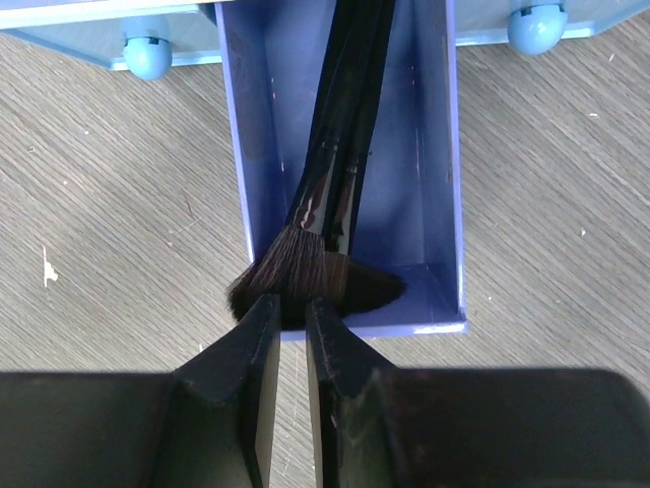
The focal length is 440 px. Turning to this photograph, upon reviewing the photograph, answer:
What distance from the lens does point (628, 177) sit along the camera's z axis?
21.0 centimetres

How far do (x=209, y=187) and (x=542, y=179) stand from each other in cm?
16.2

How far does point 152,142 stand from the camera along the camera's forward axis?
0.22 metres

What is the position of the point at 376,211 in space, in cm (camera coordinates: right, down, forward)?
(2.5, -1.6, 21.9)

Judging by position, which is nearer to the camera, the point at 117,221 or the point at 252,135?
the point at 252,135

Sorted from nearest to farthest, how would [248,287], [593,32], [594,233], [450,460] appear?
[450,460] < [248,287] < [593,32] < [594,233]

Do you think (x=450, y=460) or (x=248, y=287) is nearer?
(x=450, y=460)

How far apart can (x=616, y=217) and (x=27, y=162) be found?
0.987 feet

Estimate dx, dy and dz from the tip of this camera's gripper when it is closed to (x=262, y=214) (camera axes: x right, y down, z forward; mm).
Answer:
(-12, -31, 20)

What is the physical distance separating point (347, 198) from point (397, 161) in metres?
0.06

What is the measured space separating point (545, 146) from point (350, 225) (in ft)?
0.36

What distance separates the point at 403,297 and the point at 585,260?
0.10m

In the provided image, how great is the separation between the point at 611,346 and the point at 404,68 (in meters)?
0.17

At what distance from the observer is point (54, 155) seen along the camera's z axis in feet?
0.74

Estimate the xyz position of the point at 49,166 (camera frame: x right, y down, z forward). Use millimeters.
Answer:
(-149, -42, 228)

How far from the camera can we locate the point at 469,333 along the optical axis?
0.755 feet

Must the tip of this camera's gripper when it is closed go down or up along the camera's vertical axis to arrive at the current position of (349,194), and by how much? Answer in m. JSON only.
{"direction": "up", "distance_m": 0.038}

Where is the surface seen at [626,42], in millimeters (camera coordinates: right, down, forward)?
(131, -88, 199)

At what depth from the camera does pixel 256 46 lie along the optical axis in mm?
184

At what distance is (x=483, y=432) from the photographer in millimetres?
32

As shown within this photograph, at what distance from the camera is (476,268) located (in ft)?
0.73

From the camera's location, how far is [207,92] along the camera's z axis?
215 mm

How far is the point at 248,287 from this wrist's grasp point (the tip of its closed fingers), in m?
0.02

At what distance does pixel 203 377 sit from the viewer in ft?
0.25

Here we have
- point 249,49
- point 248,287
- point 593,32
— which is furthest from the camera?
point 593,32

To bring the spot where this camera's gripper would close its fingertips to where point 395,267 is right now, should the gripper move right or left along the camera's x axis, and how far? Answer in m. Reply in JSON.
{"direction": "right", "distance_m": 0.046}

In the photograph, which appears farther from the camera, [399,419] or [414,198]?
[414,198]
